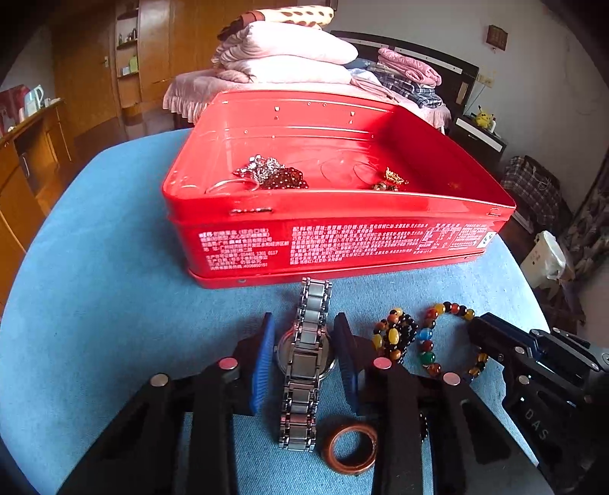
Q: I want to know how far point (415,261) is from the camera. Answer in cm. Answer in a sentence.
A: I'd say 15.1 centimeters.
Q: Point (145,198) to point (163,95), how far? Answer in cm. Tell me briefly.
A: ~318.8 centimeters
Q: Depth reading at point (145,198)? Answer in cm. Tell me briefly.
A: Close to 18.3 centimeters.
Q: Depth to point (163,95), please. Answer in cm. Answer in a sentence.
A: Its depth is about 201.4 centimeters.
